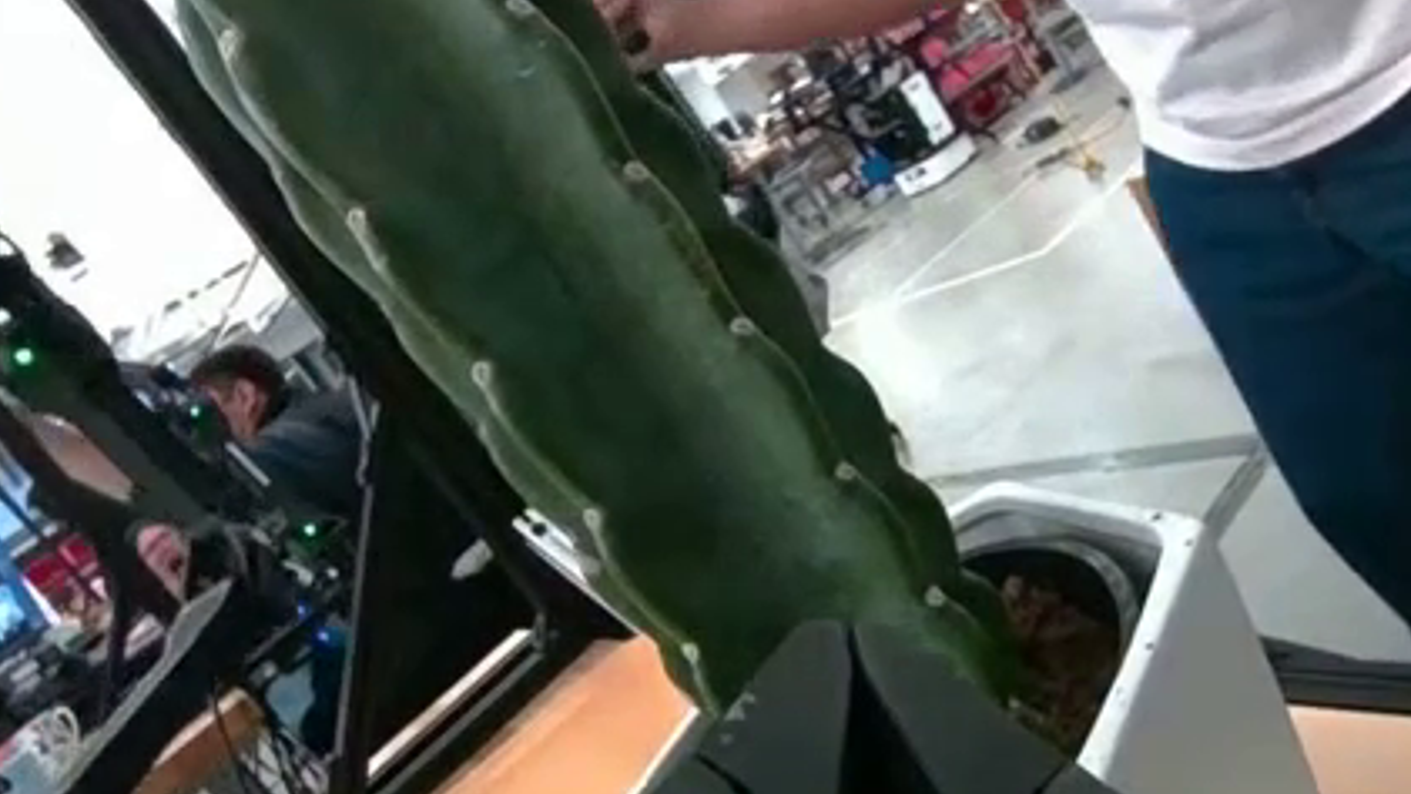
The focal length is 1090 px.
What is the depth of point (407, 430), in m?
0.805
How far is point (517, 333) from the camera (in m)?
0.172
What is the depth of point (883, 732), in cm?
8.6
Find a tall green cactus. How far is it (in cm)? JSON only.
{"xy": [497, 179], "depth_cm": 16.9}
